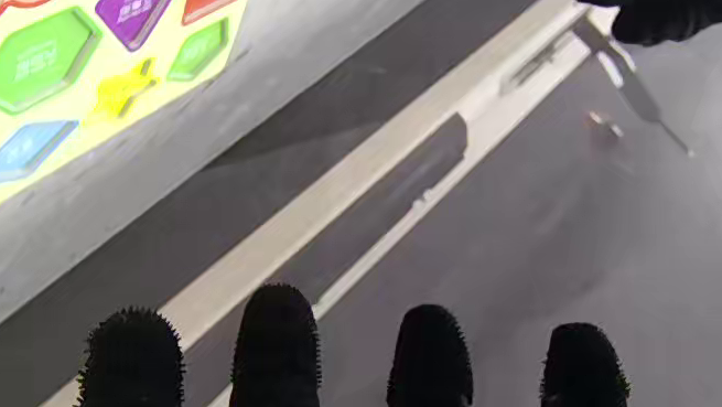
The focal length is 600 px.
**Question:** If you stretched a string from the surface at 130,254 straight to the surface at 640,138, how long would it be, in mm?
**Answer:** Around 665 mm.

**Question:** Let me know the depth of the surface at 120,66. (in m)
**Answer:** It's about 0.317 m away.

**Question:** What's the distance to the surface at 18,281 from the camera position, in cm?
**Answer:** Roughly 42.6 cm from the viewpoint.

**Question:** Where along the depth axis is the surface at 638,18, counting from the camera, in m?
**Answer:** About 0.253 m from the camera.

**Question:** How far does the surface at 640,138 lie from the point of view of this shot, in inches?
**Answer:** That's 32.1 in.

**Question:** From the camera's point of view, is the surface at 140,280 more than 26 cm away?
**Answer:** yes

